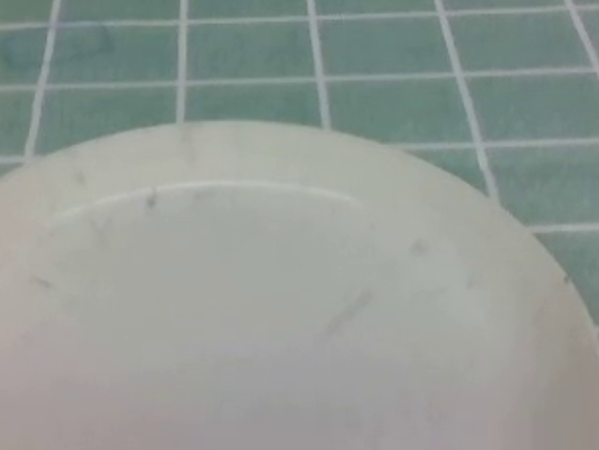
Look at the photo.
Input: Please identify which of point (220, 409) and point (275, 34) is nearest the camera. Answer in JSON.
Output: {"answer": "point (220, 409)"}
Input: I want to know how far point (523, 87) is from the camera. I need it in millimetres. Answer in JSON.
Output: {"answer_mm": 432}
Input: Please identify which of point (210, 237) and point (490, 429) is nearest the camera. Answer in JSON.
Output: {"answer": "point (490, 429)"}
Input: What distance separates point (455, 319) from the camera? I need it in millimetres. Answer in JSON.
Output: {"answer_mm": 336}
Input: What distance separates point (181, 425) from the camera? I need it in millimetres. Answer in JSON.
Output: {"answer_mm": 308}
